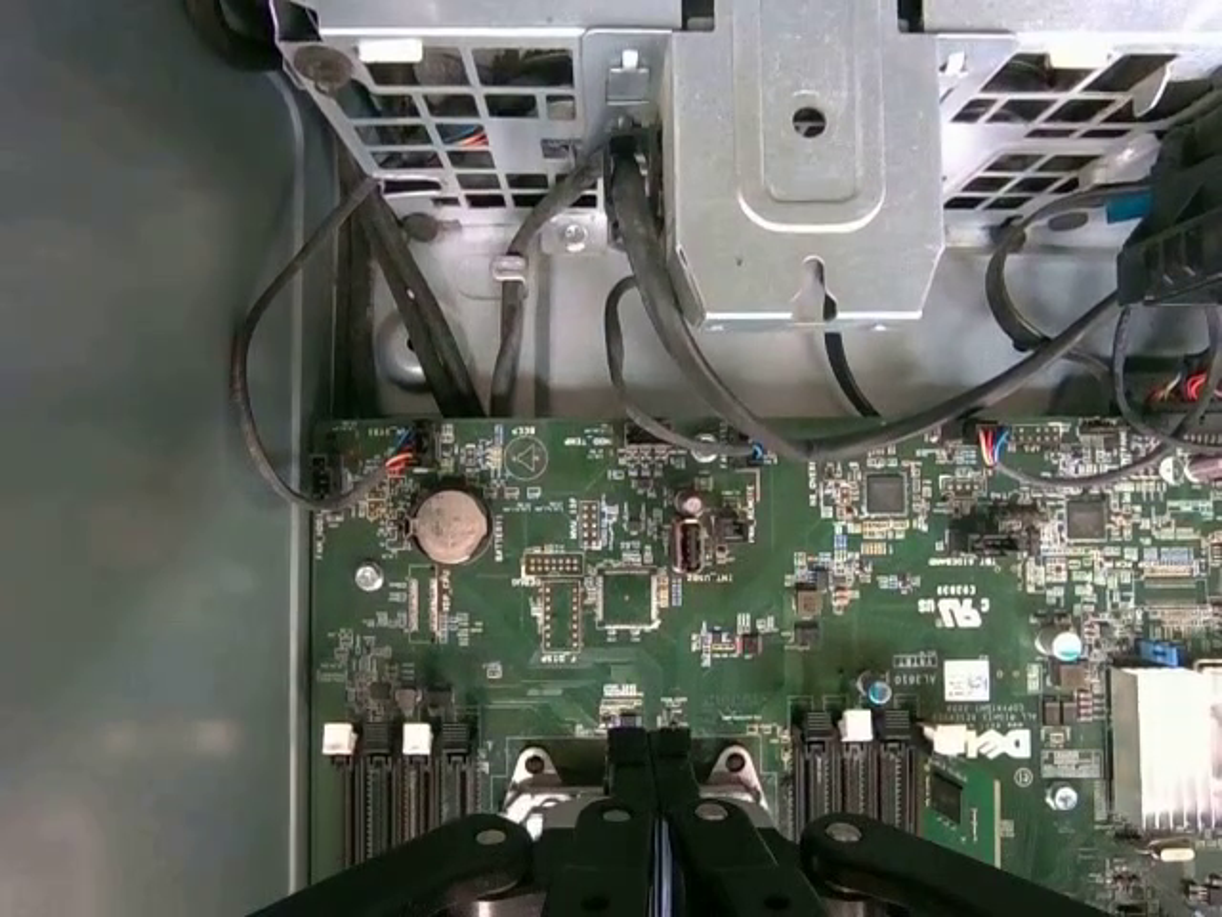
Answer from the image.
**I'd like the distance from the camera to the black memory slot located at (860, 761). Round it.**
21 cm.

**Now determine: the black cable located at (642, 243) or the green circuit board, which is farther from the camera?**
The green circuit board.

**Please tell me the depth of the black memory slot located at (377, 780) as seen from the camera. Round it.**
21 cm.

